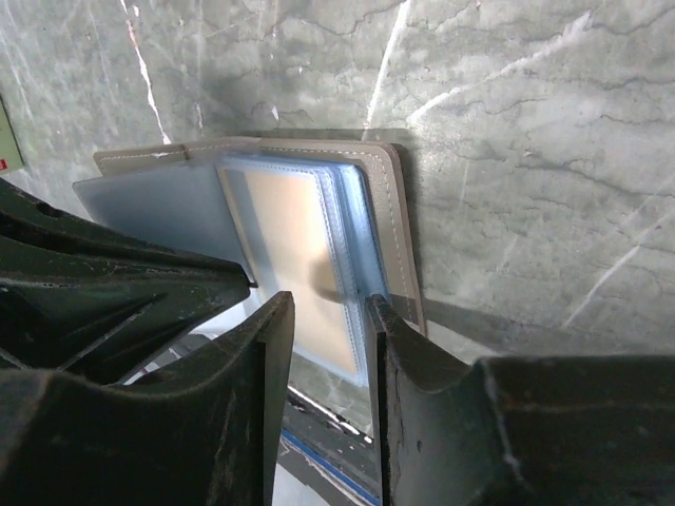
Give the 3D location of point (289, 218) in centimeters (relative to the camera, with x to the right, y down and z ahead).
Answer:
(-2.0, -1.1, 14.9)

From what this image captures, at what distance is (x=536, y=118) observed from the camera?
0.093m

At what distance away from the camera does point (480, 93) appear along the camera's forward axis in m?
0.098

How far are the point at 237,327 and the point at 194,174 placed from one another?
8.4 centimetres

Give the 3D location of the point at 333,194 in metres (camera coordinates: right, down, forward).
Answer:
(-0.004, -0.017, 0.129)

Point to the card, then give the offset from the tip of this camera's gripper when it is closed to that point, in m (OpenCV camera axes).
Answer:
[290,237], offset (-0.017, -0.021, 0.005)

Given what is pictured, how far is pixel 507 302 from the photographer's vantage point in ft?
0.399

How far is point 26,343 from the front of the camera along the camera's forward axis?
14.3cm

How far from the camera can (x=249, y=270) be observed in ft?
0.614

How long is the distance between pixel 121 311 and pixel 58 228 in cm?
3.8

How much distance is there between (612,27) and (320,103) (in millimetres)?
79

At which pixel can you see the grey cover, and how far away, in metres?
(406,232), 0.128 metres

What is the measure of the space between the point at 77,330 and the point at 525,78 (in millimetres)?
167

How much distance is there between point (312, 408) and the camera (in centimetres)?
24.4

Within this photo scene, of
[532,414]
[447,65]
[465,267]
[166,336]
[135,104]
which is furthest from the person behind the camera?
[135,104]

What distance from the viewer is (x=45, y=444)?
0.115 ft

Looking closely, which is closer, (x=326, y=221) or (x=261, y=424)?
(x=261, y=424)

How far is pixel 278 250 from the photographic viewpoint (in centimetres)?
16.5
